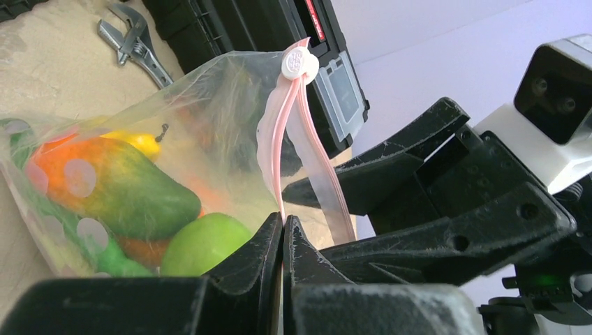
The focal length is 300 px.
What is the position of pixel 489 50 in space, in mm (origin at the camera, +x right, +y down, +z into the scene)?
(536, -334, 842)

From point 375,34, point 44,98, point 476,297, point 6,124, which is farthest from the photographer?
point 375,34

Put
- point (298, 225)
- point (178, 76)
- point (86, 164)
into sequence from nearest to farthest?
point (298, 225) < point (86, 164) < point (178, 76)

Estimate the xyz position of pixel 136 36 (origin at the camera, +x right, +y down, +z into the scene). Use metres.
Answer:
(-0.220, -0.178, 0.402)

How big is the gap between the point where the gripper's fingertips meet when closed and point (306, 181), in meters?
0.037

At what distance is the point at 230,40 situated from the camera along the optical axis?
38.9 cm

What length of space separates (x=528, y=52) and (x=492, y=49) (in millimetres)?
84

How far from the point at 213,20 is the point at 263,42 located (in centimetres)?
6.9

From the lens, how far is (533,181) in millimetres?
146

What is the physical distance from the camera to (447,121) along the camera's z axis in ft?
0.587

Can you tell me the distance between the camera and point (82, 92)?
35.1 cm

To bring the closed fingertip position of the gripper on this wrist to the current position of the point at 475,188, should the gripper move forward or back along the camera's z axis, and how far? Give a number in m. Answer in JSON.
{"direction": "forward", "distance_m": 0.021}

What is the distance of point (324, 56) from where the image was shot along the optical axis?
431mm

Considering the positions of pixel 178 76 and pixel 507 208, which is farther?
pixel 178 76

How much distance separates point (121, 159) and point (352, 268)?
7.93 inches

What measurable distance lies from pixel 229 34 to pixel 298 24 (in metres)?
0.090

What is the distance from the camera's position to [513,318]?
1.409 feet

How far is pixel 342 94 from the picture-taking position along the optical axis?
45.8 cm

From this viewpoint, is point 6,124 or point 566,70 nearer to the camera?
point 566,70

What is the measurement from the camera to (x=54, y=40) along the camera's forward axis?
1.101 feet

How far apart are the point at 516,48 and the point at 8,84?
104.1cm

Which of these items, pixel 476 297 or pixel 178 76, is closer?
pixel 178 76

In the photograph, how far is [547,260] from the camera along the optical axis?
22.4 centimetres

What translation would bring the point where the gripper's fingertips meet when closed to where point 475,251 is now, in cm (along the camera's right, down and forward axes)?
(8.8, 1.4, -1.1)

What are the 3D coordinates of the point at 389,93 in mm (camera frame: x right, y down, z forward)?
(296, -249, 997)

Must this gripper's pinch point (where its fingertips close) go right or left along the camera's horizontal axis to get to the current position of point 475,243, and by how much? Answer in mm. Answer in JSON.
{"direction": "right", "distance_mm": 88}
